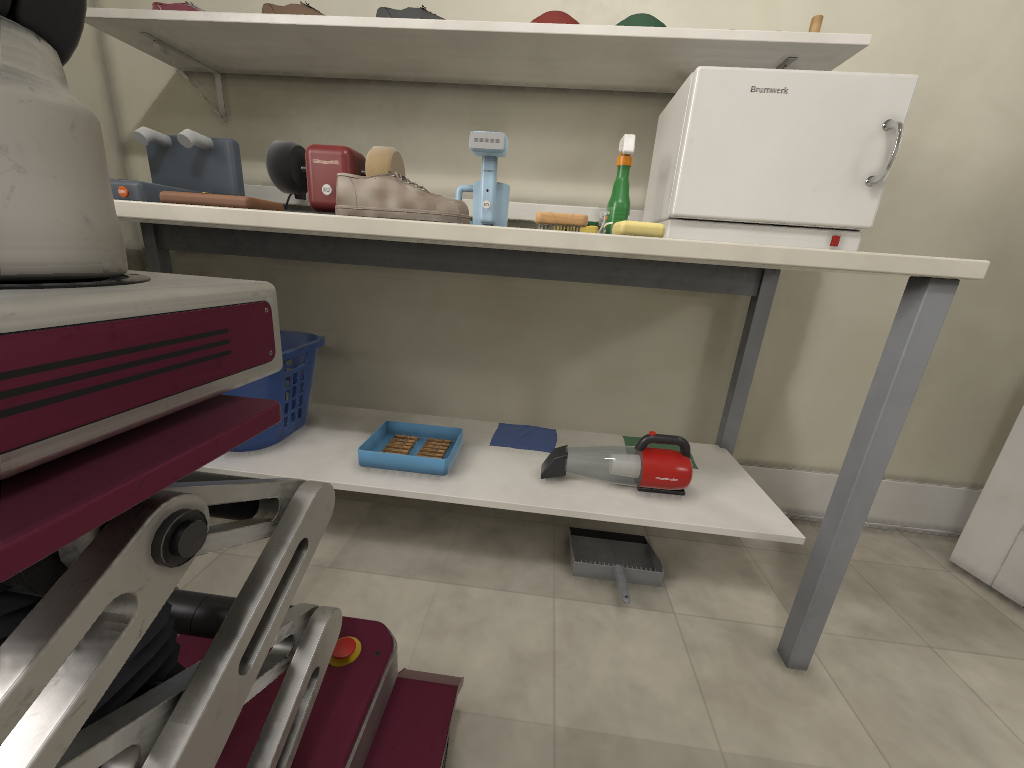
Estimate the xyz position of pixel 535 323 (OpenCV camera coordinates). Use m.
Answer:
(0.080, -0.205, 1.379)

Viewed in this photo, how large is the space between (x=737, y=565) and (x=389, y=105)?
5.678ft

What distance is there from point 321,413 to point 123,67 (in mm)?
1226

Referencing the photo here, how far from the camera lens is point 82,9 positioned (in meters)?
0.235

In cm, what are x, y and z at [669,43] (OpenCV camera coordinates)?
(34.5, -74.5, 89.2)

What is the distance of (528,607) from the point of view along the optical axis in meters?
1.019

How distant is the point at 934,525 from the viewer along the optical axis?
1437mm

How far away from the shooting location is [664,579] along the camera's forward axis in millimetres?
1143

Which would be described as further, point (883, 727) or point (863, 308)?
point (863, 308)

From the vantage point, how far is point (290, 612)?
0.453m

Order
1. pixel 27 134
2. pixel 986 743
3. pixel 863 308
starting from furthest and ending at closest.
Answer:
pixel 863 308 → pixel 986 743 → pixel 27 134

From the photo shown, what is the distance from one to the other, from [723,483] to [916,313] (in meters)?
0.598

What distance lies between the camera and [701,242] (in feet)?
2.150

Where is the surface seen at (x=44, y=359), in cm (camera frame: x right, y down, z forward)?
(-21.7, -1.1, 18.9)

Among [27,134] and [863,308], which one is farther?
[863,308]

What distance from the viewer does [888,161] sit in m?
0.785

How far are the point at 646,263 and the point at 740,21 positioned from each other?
658 mm

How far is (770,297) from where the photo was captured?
1189mm

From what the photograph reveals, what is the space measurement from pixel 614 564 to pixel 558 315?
78.7 centimetres

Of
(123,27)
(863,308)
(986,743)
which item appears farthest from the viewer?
(863,308)

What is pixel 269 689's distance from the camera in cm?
54.0

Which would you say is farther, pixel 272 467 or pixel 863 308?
pixel 863 308

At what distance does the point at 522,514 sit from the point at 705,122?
1.176m
